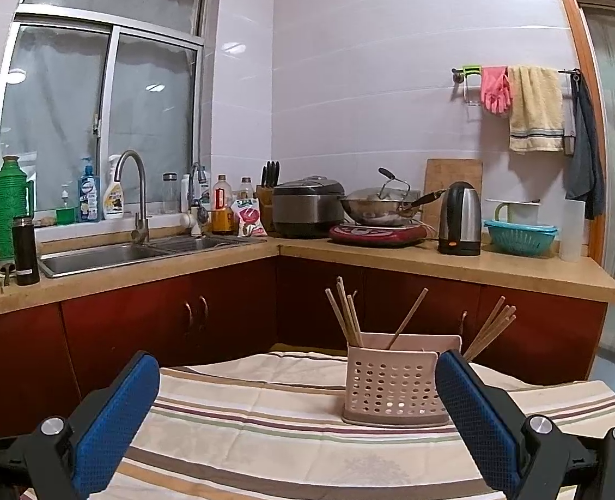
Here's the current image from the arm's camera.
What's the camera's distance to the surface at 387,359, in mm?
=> roughly 468 mm
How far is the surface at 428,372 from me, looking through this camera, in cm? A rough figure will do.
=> roughly 46 cm
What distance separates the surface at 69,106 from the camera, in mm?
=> roughly 1140 mm
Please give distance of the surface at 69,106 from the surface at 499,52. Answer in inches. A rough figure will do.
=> roughly 76 in
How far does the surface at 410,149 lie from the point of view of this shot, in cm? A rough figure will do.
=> roughly 145 cm
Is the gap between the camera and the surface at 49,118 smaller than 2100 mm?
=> yes
